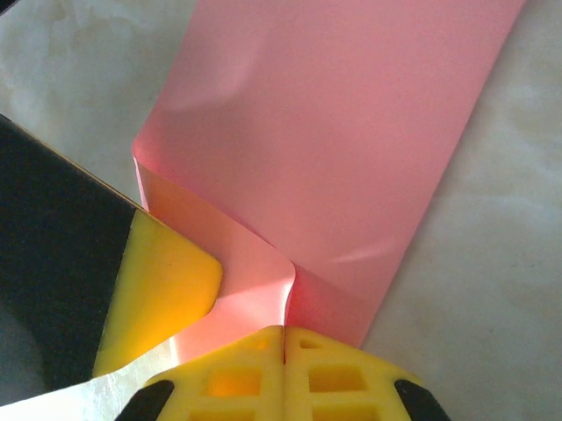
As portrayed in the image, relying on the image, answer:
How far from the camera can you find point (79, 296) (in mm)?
68

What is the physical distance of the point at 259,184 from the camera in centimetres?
10.4

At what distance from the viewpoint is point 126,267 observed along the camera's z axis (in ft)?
0.236

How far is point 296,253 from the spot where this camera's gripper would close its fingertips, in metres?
0.025

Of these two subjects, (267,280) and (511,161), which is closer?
(511,161)

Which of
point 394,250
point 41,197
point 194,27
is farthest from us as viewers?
point 194,27

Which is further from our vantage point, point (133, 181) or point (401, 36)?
point (133, 181)

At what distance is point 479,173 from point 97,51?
148 mm

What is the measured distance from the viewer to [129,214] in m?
0.072

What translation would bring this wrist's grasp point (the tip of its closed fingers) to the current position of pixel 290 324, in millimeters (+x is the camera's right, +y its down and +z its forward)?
(2, -5, 3)

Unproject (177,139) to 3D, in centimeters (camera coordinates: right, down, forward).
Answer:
(-3.6, -2.6, 11.9)

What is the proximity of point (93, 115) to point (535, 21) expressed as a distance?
147 mm

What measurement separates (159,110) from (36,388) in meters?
0.092

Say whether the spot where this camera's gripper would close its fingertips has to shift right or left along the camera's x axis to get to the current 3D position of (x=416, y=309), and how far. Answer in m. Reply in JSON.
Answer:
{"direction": "right", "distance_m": 0.032}

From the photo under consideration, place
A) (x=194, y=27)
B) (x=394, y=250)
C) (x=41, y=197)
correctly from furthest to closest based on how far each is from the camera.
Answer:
(x=194, y=27) > (x=394, y=250) > (x=41, y=197)

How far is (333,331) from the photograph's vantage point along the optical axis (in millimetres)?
91

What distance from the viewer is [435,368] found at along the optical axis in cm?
8.0

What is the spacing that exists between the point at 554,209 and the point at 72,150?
164mm

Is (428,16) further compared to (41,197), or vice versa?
(428,16)

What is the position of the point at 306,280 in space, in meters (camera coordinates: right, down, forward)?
(0.007, 0.018, 0.095)

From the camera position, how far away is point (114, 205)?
7.0 centimetres

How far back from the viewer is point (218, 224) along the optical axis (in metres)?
0.109

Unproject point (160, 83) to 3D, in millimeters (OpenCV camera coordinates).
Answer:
(-44, -47, 124)

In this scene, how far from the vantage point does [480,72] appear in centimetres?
8.0

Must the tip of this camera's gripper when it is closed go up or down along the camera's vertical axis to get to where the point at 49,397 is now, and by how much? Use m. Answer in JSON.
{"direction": "down", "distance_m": 0.039}

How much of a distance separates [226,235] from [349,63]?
0.061 m

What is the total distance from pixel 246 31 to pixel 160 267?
0.079m
